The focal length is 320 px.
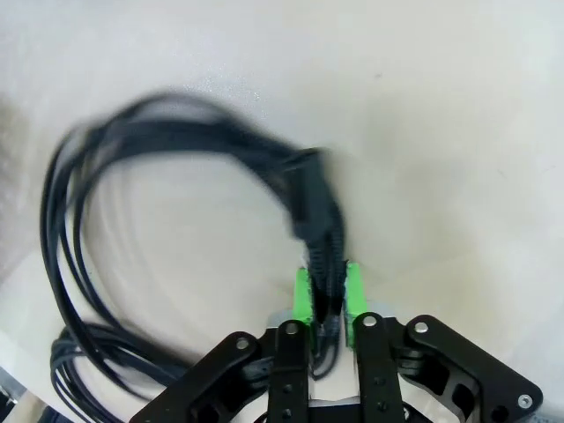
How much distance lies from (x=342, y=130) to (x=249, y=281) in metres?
0.087

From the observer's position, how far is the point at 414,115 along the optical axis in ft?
0.412

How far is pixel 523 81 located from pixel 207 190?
6.42 inches

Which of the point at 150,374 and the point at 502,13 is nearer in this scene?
the point at 502,13

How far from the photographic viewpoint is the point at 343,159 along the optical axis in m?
0.136

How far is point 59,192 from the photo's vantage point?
14.9cm

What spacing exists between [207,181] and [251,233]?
1.27 inches

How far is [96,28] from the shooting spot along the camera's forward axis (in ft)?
0.391

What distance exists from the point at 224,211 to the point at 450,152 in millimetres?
109

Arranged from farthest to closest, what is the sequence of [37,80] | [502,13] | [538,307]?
[538,307]
[37,80]
[502,13]

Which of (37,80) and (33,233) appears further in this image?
(33,233)

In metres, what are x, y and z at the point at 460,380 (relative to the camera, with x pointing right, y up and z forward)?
(0.055, -0.051, 0.080)

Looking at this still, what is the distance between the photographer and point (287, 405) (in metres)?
0.075

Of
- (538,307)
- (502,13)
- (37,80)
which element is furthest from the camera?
(538,307)

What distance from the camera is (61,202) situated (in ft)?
0.499

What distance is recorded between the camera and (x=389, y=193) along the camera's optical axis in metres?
0.139

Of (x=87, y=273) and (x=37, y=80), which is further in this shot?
(x=87, y=273)

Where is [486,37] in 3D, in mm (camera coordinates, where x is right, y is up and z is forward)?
(92, 81, 108)

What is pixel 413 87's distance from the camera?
12.1 cm

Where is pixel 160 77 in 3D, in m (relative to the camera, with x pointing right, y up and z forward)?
(-0.055, 0.062, 0.128)

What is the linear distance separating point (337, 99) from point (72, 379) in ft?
0.989

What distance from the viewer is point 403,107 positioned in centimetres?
12.5

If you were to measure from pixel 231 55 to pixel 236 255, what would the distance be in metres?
0.094
